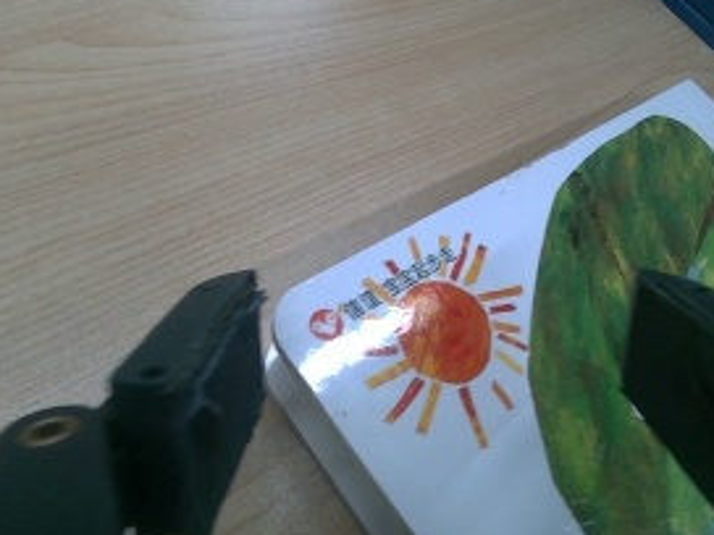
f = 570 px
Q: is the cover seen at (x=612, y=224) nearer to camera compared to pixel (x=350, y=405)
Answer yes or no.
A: No.
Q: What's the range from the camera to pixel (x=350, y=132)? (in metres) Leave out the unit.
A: 0.177
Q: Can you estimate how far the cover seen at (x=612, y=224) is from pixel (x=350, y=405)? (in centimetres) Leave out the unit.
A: 9.4
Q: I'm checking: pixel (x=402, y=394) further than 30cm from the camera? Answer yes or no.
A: No.
